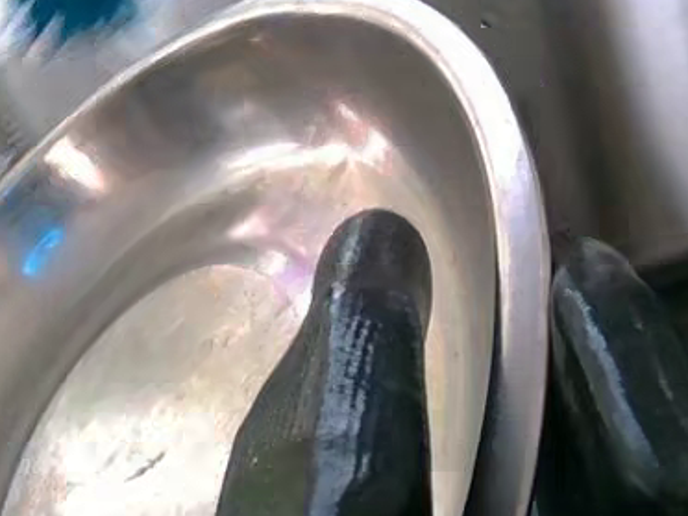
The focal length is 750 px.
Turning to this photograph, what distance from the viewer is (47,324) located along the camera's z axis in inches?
7.97

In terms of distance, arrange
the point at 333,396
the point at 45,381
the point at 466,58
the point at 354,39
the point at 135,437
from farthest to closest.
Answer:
the point at 45,381 > the point at 135,437 > the point at 354,39 > the point at 466,58 > the point at 333,396

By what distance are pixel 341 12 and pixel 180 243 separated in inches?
3.16

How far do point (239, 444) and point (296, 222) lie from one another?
105mm

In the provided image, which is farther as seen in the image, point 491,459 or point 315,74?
point 315,74

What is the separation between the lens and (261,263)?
172 millimetres

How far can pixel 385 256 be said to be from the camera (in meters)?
0.08

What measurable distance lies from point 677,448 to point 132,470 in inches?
5.11

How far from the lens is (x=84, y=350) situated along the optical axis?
0.20 meters

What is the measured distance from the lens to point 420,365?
0.234ft

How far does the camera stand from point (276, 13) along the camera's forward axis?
0.511 ft

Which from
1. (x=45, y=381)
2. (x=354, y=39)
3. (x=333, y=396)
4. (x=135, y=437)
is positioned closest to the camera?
(x=333, y=396)

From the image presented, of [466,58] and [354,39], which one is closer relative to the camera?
[466,58]

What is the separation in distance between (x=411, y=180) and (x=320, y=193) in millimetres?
28

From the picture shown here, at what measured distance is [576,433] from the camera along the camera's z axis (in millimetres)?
68

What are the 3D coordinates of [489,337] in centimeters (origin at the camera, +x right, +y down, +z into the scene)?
(1.7, 0.9, 8.5)

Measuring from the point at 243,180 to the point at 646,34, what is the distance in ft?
0.41

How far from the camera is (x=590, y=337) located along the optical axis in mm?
69

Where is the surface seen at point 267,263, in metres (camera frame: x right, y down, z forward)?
(-0.017, 0.001, 0.170)

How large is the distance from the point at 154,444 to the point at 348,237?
0.310 feet

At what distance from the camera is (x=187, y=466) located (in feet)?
0.50

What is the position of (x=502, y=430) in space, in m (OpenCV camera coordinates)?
(0.015, 0.016, 0.071)

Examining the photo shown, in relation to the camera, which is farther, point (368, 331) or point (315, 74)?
point (315, 74)
